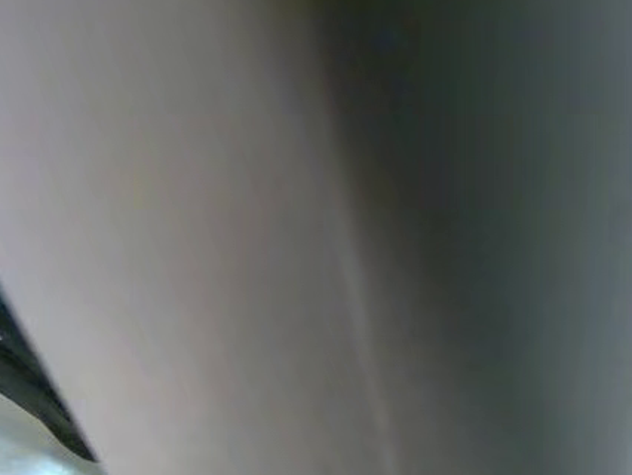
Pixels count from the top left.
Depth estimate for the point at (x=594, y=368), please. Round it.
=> 6 cm.
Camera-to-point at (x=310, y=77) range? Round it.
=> 4 cm.
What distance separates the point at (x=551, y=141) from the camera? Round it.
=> 5 cm.
